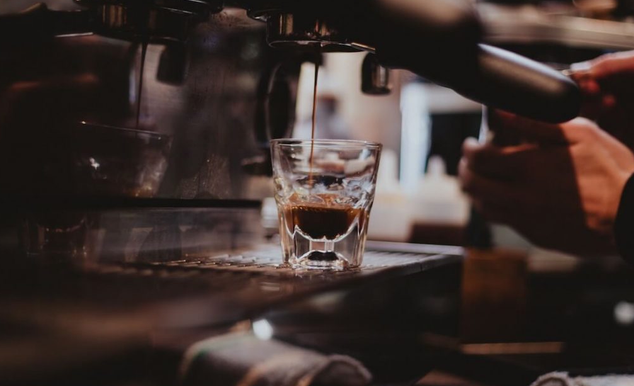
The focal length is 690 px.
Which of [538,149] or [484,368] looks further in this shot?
[538,149]

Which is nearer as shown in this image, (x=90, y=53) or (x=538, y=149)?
(x=90, y=53)

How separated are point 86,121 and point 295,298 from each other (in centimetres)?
28

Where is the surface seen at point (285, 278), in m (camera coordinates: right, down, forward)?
(-0.02, 0.06, 0.46)

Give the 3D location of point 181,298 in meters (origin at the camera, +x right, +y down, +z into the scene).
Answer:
(-0.06, 0.05, 0.33)

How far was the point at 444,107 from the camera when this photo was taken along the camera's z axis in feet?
6.54

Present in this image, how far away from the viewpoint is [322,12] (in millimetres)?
438

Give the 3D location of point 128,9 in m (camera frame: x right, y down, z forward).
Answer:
(-0.14, -0.14, 0.53)

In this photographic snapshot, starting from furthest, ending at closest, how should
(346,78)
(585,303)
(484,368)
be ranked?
(346,78) → (585,303) → (484,368)

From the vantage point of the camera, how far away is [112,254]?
54 cm

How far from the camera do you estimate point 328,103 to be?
2.40 metres

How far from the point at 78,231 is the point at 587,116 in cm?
70

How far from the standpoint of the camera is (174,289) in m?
0.36

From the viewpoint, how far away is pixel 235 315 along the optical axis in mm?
323

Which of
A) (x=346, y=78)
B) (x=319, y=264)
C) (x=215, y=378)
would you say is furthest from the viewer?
(x=346, y=78)

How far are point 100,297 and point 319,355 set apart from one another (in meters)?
0.27

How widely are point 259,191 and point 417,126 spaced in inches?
75.6

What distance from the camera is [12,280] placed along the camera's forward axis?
37 cm

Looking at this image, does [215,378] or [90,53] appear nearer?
[215,378]

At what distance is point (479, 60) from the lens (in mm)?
482

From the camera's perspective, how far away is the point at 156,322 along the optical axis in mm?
287

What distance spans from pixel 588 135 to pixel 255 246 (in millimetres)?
439

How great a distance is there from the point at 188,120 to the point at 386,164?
0.80 m
